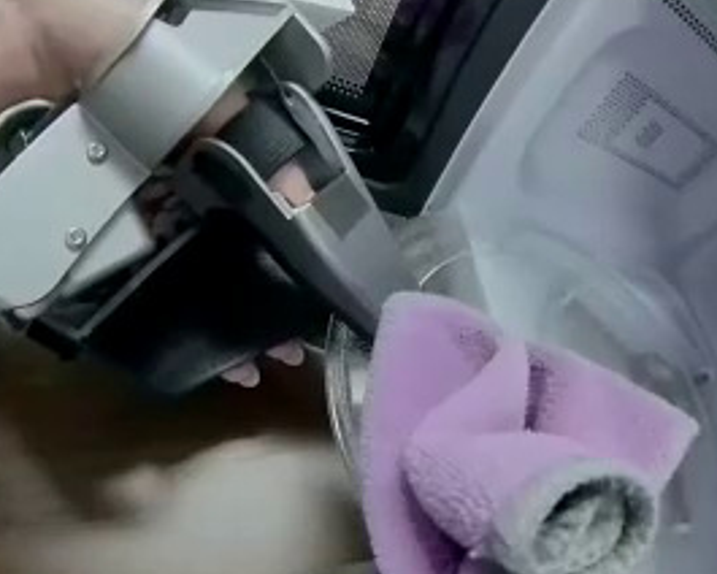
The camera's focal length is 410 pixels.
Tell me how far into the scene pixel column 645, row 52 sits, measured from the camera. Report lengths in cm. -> 19.4
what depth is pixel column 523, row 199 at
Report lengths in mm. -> 265
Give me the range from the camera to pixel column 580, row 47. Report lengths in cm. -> 17.9
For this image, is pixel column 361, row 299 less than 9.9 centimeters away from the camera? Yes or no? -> no
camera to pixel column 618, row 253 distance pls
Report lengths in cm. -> 30.8
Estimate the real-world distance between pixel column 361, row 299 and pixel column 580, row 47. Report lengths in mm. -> 171
